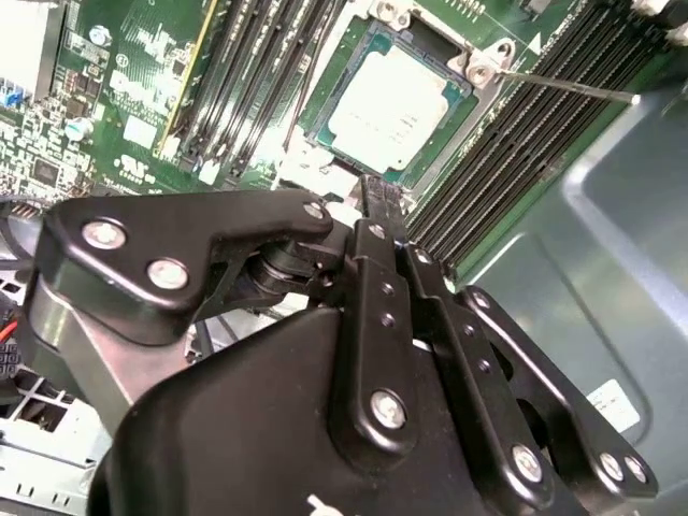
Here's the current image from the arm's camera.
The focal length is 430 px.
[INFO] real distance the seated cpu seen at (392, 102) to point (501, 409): 14 centimetres
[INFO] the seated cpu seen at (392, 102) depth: 18 centimetres
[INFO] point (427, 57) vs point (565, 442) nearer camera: point (565, 442)
